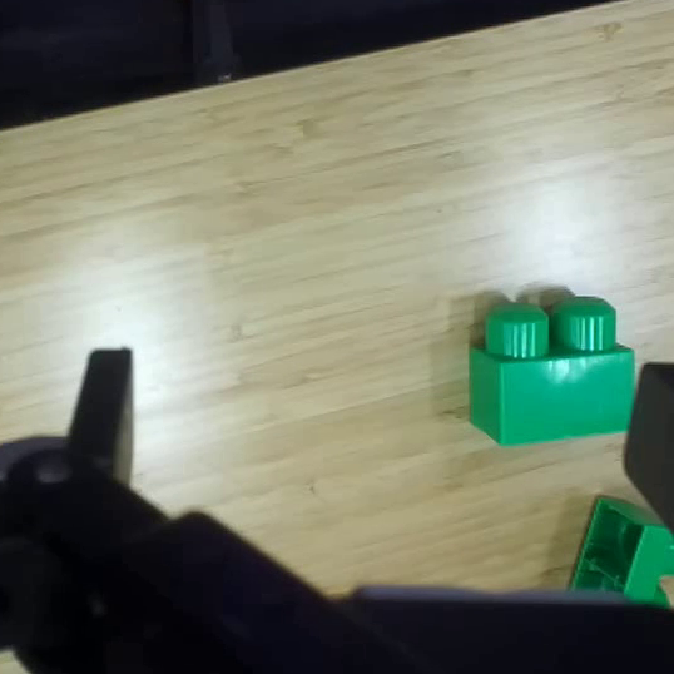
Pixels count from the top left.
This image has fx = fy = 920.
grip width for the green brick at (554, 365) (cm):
7.1
